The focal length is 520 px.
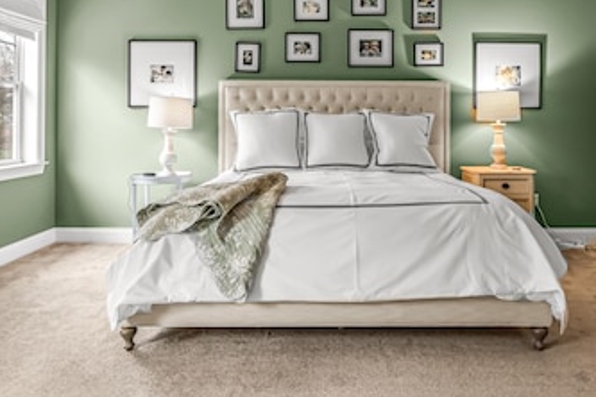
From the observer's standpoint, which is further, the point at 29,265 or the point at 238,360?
the point at 29,265

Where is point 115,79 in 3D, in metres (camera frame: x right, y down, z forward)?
(-1.58, -1.05, 4.58)

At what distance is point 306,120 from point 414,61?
1144 millimetres

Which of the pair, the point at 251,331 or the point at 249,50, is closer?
the point at 251,331

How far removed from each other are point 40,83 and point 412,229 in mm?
3530

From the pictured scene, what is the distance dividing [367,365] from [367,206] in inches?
27.2

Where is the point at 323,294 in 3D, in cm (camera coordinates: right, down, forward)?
(12, 42, 238)

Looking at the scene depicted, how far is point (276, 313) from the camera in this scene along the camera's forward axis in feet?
8.02

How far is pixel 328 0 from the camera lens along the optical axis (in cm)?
434

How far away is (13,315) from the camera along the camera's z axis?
3032mm

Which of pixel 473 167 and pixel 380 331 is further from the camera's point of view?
pixel 473 167

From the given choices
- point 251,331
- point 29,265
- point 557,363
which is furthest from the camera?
point 29,265

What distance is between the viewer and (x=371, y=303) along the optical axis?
7.88 feet

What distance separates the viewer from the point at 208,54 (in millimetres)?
4492

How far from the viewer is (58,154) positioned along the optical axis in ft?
15.5

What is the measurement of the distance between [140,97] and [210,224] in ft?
8.46

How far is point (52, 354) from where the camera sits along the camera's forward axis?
8.32 feet

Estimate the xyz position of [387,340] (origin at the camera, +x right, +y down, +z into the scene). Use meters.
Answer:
(0.44, 0.67, 2.55)

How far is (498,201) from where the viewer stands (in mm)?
2490

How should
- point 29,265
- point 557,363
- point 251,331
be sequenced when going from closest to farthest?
point 557,363 → point 251,331 → point 29,265

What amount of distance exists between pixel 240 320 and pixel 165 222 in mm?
561

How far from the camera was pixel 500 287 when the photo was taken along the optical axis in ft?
7.61

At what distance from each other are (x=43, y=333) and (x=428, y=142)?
2959mm
